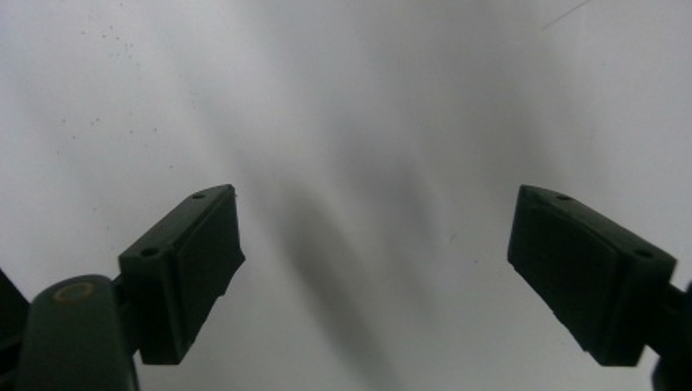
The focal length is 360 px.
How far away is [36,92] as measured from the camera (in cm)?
11.9

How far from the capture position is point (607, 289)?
6.6 centimetres

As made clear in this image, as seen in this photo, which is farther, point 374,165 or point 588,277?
point 374,165

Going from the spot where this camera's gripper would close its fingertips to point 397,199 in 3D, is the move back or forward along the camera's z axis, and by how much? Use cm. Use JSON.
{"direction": "forward", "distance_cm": 1.9}

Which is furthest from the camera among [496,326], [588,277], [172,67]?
[496,326]

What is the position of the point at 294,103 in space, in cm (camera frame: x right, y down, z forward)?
(-1.7, -3.2, 12.3)

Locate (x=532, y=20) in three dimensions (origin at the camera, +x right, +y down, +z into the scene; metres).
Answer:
(0.065, -0.061, 0.121)

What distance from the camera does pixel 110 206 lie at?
127 mm

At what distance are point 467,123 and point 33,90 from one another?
149mm

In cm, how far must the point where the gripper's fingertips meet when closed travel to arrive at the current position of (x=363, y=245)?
2.4

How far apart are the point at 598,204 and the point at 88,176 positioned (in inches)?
7.40

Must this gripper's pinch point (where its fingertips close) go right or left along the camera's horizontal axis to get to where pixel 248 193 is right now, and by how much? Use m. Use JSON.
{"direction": "left", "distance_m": 0.044}

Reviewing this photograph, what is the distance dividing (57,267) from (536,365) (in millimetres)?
192

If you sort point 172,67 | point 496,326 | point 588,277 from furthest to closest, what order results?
point 496,326 → point 172,67 → point 588,277

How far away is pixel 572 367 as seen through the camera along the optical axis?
14.8 centimetres

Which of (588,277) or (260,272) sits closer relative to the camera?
(588,277)

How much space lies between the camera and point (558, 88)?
126mm

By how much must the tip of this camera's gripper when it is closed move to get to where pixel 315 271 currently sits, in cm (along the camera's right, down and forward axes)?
(-2.0, 2.0, 2.3)

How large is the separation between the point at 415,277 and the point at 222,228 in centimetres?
7.8

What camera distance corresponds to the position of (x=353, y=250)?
134mm

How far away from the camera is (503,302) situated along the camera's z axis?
14.1cm

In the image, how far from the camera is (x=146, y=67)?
119mm

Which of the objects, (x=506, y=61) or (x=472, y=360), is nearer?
(x=506, y=61)

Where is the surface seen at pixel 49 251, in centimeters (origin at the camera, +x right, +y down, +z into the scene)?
(-10.8, 2.0, 12.8)

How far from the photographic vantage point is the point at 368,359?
0.143m

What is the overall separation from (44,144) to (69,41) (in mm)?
36

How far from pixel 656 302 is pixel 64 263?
172 millimetres
